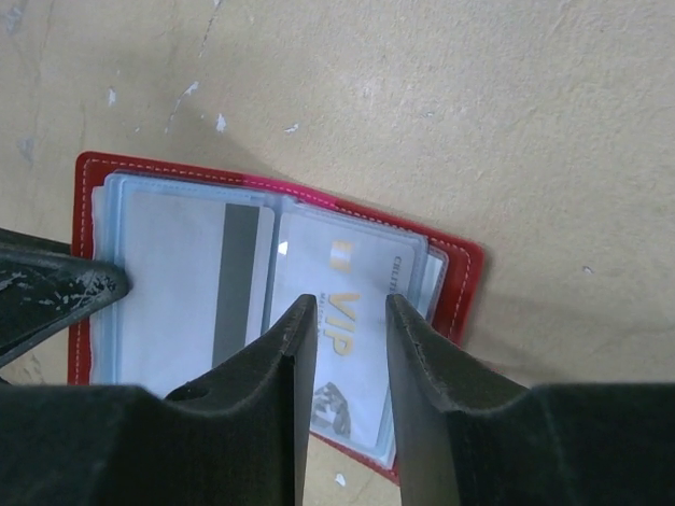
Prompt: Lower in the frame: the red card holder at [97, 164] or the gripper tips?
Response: the gripper tips

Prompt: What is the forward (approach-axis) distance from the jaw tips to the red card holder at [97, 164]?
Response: 4.7 centimeters

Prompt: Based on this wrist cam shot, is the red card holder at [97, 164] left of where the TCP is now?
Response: yes

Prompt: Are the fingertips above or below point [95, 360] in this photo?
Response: above

